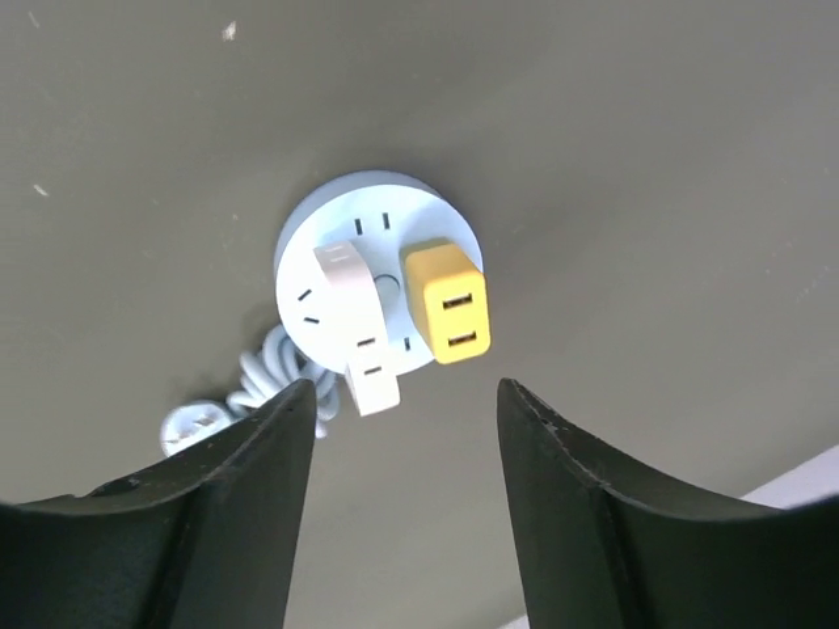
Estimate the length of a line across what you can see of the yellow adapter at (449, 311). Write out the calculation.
Real span ≈ 5.2 cm
Edge pixels: (438, 241), (458, 360)
Span in pixels = √((458 − 438)² + (360 − 241)²) = 121 px
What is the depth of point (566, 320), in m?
0.320
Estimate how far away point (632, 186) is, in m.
0.283
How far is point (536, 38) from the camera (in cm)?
23.3
